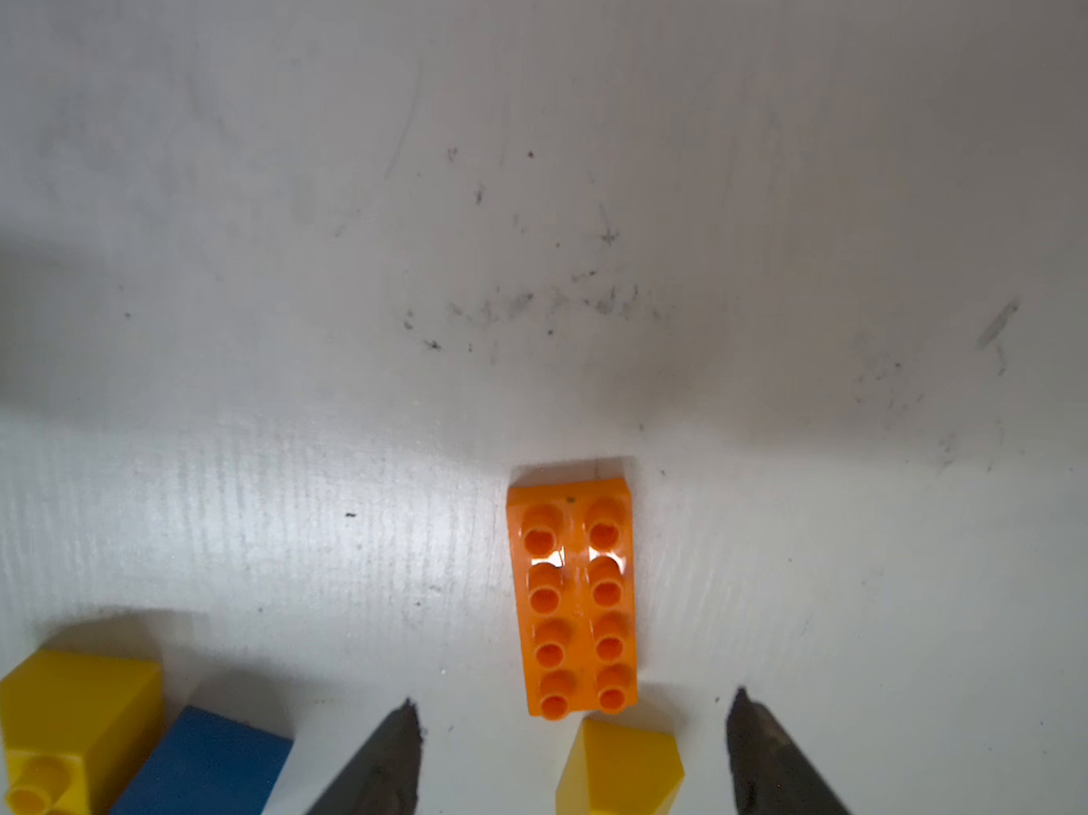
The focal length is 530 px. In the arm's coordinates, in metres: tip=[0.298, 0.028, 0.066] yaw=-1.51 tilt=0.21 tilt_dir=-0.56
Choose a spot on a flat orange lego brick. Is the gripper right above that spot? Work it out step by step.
Flat orange lego brick: pixel (572, 597)
Going straight down, the gripper lands at: (546, 595)
Error right in the image ~ 0.008 m
Error up in the image ~ -0.002 m
Image right, in the arm's axes = (cos(yaw), sin(yaw)) = (cos(-1.51), sin(-1.51)) = (0.061, -0.998)
Image up, in the arm's axes = (-sin(yaw), cos(yaw)) = (0.998, 0.061)
Move = error right * image right + error up * image up = 0.008 * (0.061, -0.998) + (-0.002) * (0.998, 0.061) = (-0.002, -0.008) m
Goal = tip + move = (0.298, 0.028) + (-0.002, -0.008) = (0.296, 0.020) m
Distance to move = sqrt((-0.002)**2 + (-0.008)**2) = 0.008 m
Lined up (within 0.02 m)? 0.008 < 0.02, so yes
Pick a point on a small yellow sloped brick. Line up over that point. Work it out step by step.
Small yellow sloped brick: pixel (619, 797)
Going straight down, the gripper lands at: (546, 595)
Error right in the image ~ 0.021 m
Error up in the image ~ -0.059 m
Image right, in the arm's axes = (cos(yaw), sin(yaw)) = (cos(-1.51), sin(-1.51)) = (0.061, -0.998)
Image up, in the arm's axes = (-sin(yaw), cos(yaw)) = (0.998, 0.061)
Move = error right * image right + error up * image up = 0.021 * (0.061, -0.998) + (-0.059) * (0.998, 0.061) = (-0.058, -0.025) m
Goal = tip + move = (0.298, 0.028) + (-0.058, -0.025) = (0.240, 0.003) m
Distance to move = sqrt((-0.058)**2 + (-0.025)**2) = 0.063 m
Lined up before moving (within 0.02 m)? 0.063 >= 0.02, so no
